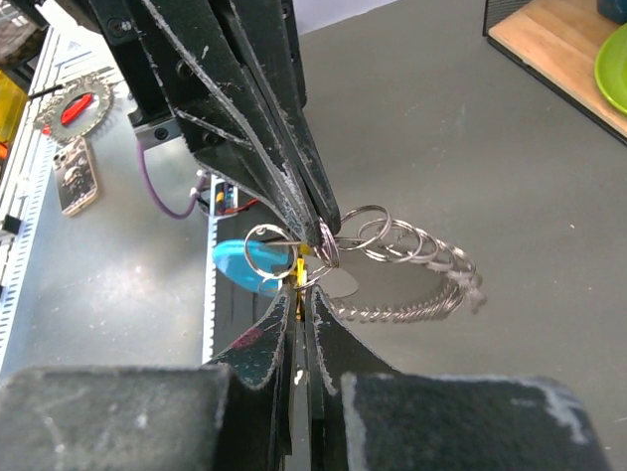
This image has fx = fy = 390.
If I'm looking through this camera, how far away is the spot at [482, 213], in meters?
0.417 m
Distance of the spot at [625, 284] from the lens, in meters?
0.349 m
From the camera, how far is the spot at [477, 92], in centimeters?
47.5 cm
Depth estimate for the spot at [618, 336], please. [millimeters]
336 mm
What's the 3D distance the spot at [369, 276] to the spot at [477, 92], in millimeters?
264 mm
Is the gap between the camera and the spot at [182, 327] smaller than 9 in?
no
